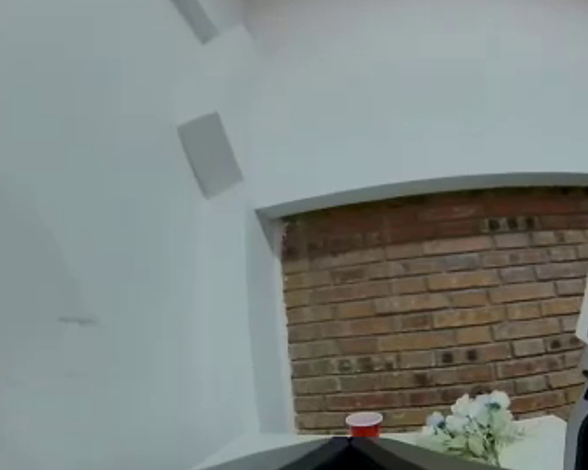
Which is the closer of the two, point [164, 248] or point [204, 241]?
Point [164, 248].

Point [283, 316] to point [299, 432], how far?
15.6 in.

Of point [229, 277] and point [278, 281], which lies nearer to the camera?
Point [229, 277].

